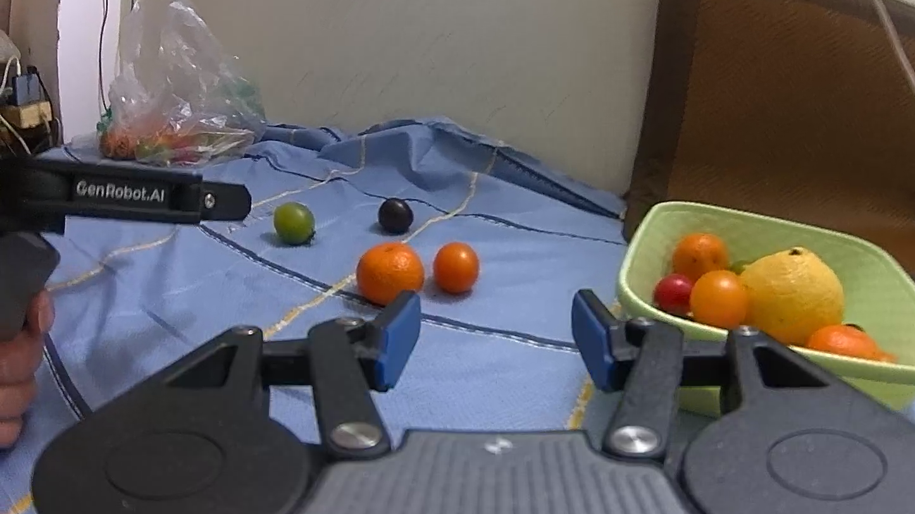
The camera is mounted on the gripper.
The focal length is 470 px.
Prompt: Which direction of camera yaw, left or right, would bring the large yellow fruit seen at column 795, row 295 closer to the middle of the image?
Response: Right.

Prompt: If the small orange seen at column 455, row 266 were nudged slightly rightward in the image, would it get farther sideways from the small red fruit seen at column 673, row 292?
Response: No.

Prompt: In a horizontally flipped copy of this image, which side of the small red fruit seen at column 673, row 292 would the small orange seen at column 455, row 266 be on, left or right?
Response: Right.

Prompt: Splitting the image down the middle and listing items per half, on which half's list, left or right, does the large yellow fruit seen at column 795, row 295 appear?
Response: Right.

